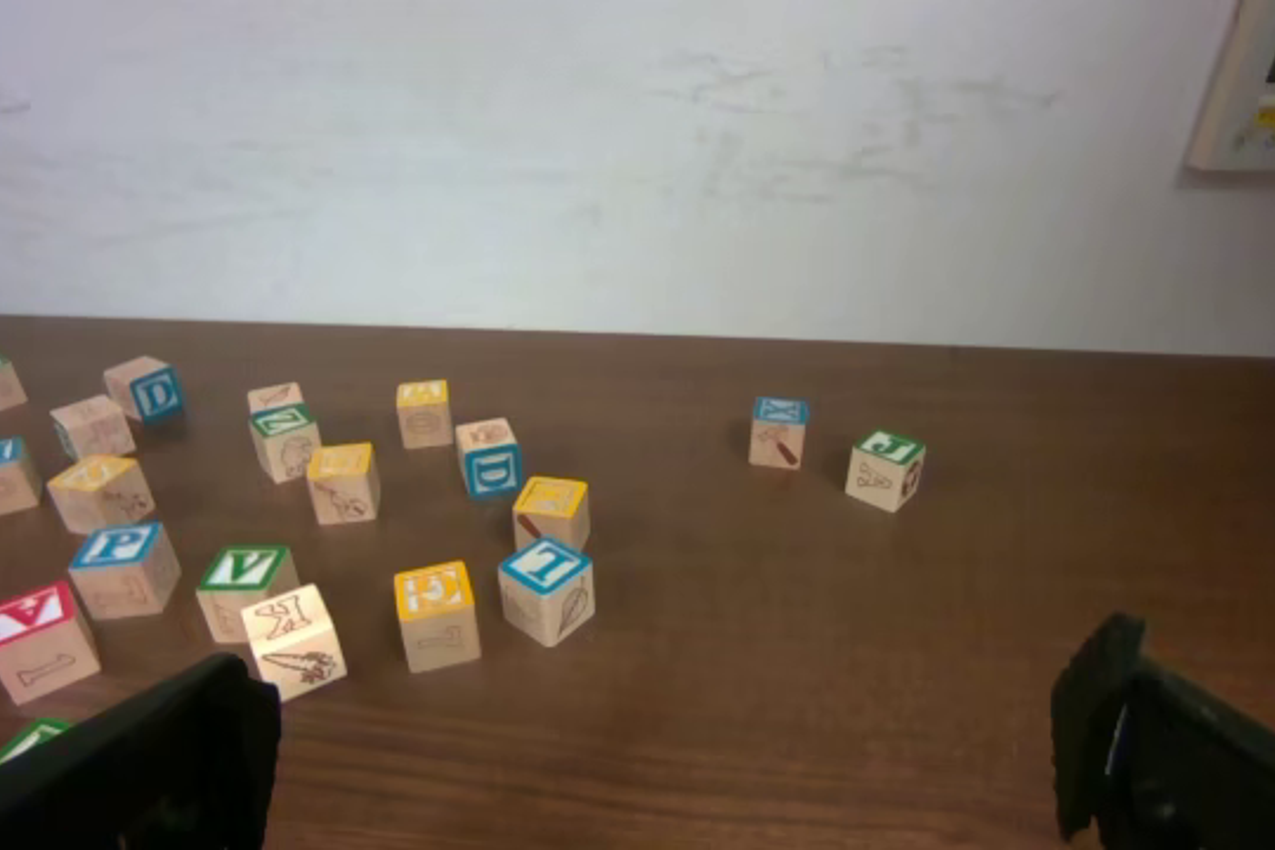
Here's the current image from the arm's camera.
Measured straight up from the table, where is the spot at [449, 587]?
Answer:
3.1 centimetres
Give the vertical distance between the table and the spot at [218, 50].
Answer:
21.5 centimetres
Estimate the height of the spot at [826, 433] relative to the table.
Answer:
0.0 centimetres
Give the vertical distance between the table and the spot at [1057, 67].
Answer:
20.3 centimetres
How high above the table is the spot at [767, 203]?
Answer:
10.7 centimetres
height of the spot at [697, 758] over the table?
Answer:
0.0 centimetres
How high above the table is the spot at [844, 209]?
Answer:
10.4 centimetres
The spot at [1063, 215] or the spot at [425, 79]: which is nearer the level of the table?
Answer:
The spot at [1063, 215]
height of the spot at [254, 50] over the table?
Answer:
21.4 centimetres
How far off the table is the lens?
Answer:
24.7 centimetres
